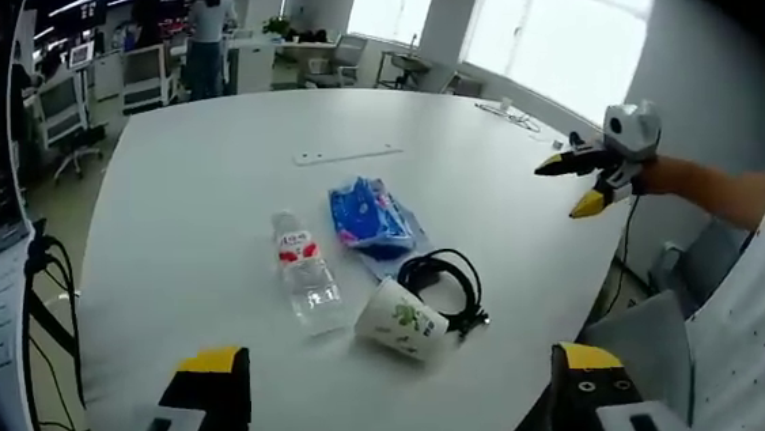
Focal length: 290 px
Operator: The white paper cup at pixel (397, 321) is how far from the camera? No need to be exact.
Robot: 26 cm
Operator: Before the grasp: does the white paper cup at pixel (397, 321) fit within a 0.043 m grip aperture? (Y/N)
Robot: N
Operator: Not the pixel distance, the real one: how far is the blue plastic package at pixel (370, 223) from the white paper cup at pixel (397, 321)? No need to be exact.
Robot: 17 cm
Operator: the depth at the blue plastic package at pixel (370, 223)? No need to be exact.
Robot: 41 cm
